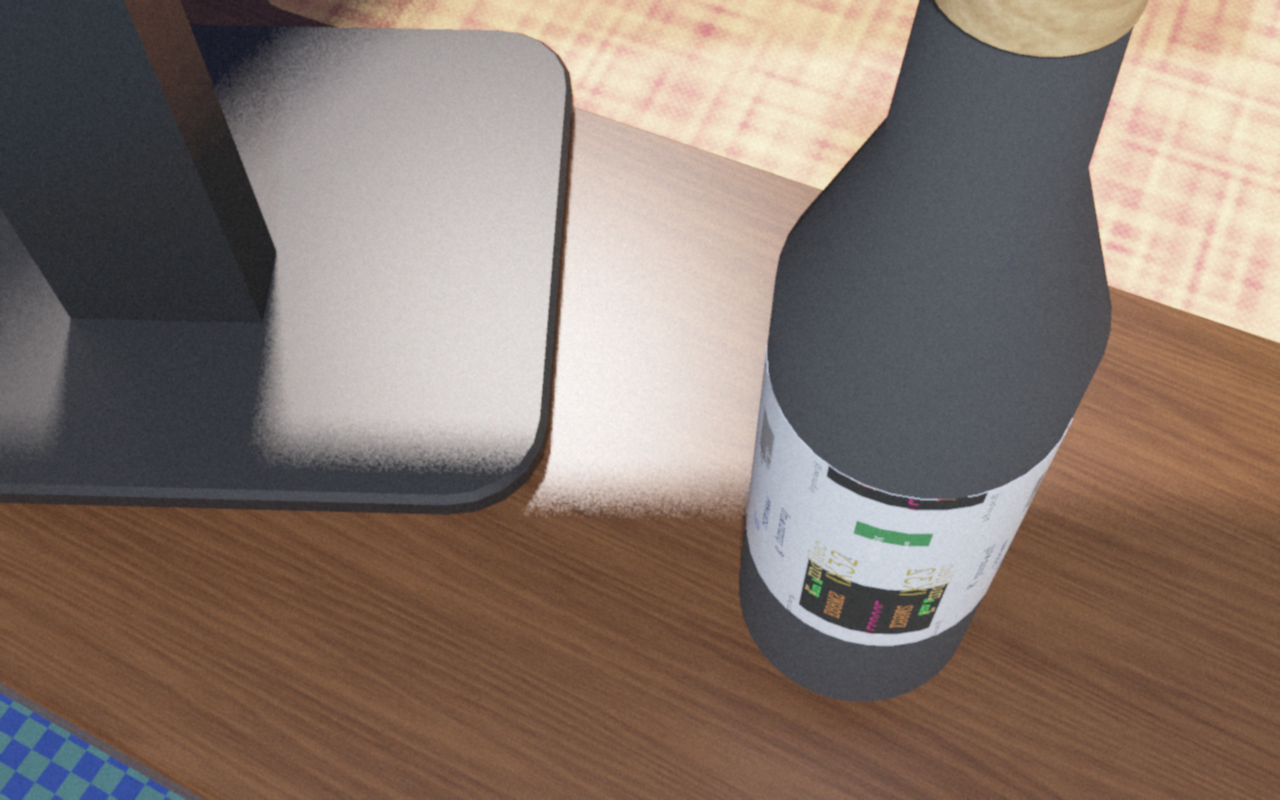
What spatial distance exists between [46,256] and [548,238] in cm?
13.7

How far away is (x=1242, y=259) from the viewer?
0.433m

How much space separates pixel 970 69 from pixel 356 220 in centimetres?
26.8

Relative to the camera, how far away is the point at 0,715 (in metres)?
1.289

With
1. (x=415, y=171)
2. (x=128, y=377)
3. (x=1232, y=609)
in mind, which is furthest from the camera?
(x=415, y=171)

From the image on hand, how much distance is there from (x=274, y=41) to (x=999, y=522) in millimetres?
295

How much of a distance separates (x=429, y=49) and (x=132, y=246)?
12.7 cm

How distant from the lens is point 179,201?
366 millimetres

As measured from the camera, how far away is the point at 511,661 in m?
0.373

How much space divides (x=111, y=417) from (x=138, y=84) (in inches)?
4.24

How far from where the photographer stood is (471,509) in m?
0.390

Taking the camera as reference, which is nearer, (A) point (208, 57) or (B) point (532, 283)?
(B) point (532, 283)

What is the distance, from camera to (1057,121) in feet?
0.659

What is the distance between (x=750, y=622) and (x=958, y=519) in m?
0.106

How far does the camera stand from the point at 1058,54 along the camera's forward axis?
0.189 m

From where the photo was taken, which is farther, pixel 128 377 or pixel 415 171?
pixel 415 171

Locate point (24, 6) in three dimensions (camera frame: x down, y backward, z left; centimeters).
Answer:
(-8.3, -30.9, 13.0)

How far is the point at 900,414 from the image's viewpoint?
0.807 ft

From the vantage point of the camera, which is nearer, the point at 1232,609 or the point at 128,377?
the point at 1232,609

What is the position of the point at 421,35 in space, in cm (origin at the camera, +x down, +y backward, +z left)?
(-11.7, -46.8, 7.0)

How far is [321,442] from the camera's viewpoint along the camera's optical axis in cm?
39.4

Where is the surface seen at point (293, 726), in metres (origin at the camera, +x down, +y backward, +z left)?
(0.082, -0.365, 0.087)

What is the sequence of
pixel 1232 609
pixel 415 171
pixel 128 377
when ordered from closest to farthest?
pixel 1232 609 < pixel 128 377 < pixel 415 171
